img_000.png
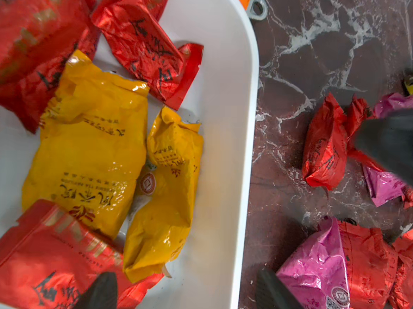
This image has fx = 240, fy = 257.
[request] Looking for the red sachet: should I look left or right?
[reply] left
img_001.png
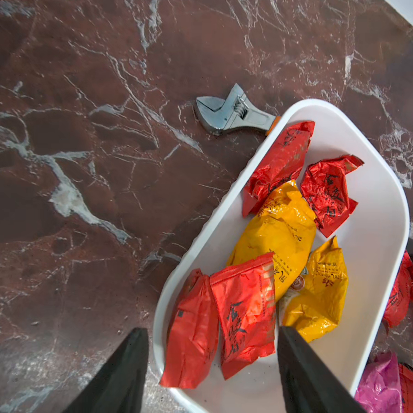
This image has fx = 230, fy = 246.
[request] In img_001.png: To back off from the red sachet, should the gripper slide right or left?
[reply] left
